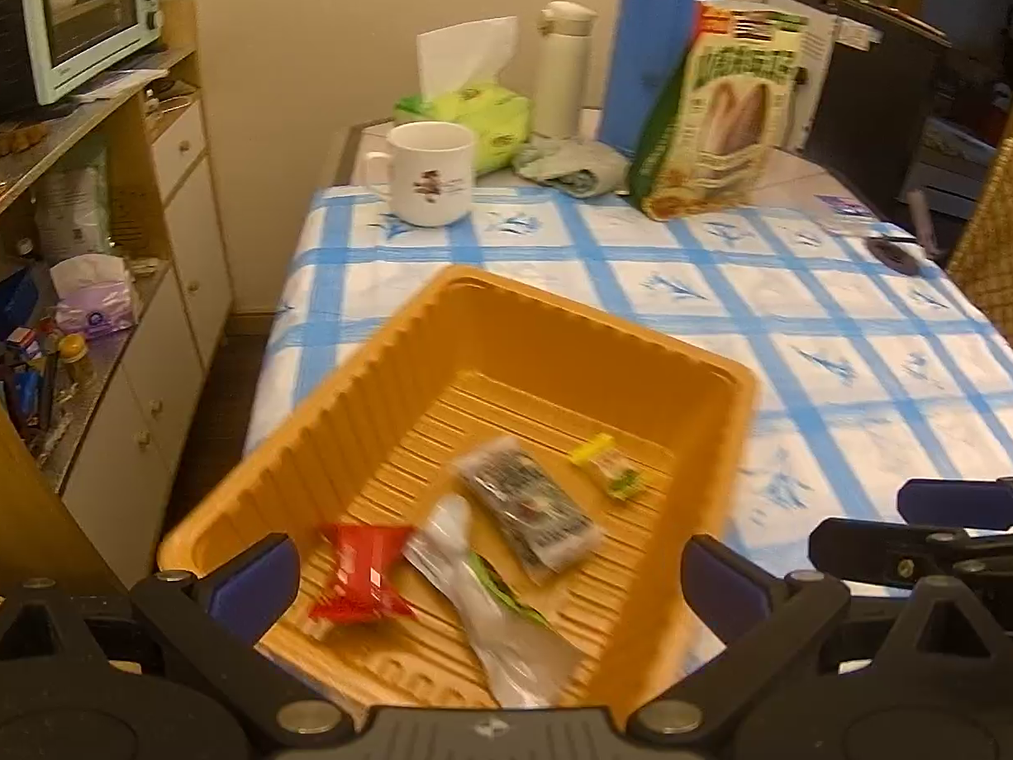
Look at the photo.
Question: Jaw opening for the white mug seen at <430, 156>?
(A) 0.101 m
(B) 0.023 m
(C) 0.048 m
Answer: (A)

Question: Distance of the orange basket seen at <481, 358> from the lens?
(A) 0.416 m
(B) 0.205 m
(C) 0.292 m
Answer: (A)

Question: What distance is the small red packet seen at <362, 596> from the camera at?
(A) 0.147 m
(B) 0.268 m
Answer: (B)

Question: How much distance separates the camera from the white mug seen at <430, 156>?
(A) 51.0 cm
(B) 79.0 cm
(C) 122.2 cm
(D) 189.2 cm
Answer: (A)

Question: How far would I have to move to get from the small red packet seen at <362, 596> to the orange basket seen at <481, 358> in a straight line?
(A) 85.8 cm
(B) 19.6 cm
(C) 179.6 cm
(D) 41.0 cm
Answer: (B)

